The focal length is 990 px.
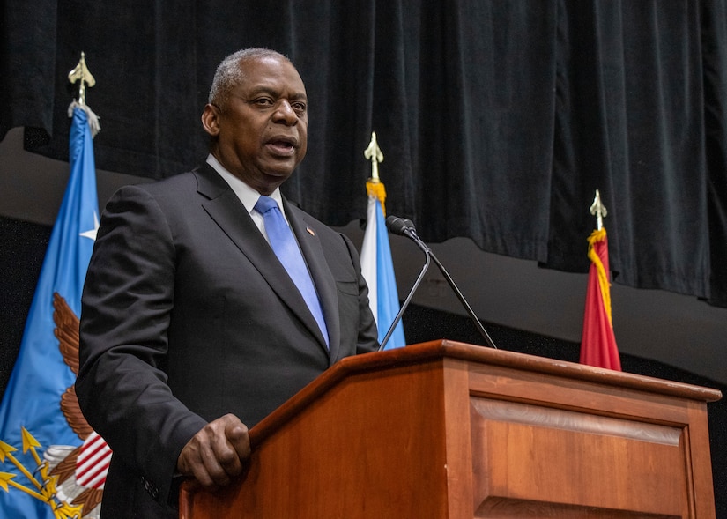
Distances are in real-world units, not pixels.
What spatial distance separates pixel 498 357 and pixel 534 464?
0.14 meters

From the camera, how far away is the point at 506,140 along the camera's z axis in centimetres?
414

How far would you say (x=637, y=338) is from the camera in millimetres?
5719

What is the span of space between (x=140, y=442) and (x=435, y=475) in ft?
1.62

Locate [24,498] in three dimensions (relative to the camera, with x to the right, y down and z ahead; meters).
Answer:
(-0.90, 0.63, 2.61)

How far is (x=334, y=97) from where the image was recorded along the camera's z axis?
378cm

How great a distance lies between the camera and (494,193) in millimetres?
4020

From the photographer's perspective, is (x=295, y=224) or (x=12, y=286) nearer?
(x=295, y=224)

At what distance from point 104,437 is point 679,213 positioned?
3524 millimetres

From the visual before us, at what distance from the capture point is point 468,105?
13.1 feet

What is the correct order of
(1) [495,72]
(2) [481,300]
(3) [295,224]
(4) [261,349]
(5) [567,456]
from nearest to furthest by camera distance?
(5) [567,456], (4) [261,349], (3) [295,224], (1) [495,72], (2) [481,300]

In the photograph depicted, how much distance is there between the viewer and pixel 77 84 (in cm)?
310

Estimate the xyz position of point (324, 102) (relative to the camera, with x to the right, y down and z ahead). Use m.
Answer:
(-0.15, -0.59, 3.70)

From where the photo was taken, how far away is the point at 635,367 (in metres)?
5.94

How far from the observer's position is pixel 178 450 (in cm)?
136

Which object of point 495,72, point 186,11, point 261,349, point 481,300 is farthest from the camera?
point 481,300

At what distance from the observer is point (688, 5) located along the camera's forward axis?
4711mm

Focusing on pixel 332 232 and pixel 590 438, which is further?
pixel 332 232

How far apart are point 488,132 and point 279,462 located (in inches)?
116

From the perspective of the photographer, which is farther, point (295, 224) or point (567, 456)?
point (295, 224)

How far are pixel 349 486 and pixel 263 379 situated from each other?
413 millimetres

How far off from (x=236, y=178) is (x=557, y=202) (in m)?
2.59

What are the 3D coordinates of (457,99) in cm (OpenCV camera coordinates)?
(38, -64, 395)
